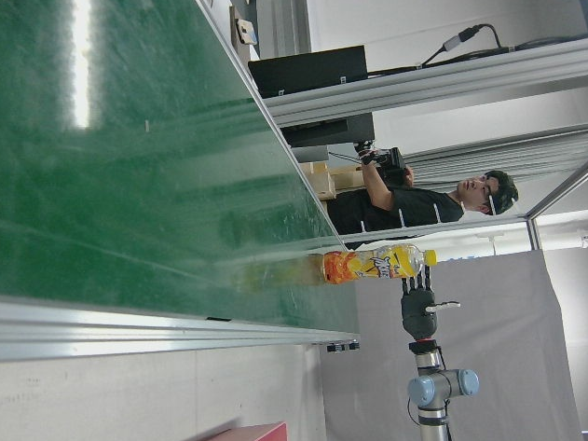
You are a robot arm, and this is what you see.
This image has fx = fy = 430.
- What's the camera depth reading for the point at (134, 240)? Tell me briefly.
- The range from the camera to the point at (134, 240) is 21.0 centimetres.
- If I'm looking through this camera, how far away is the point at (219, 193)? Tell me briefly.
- The camera sees the point at (219, 193) at a depth of 33.1 centimetres.
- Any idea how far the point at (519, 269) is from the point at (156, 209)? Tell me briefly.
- The estimated distance from the point at (156, 209) to the point at (519, 269) is 177.5 centimetres.
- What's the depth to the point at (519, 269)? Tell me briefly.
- The camera sees the point at (519, 269) at a depth of 170.5 centimetres.
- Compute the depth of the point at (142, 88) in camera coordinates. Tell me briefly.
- In camera coordinates, the point at (142, 88) has a depth of 23.5 centimetres.
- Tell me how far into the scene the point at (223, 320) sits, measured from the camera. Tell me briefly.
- The depth of the point at (223, 320) is 31.2 centimetres.
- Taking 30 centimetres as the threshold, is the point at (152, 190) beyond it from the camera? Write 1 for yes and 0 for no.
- 0
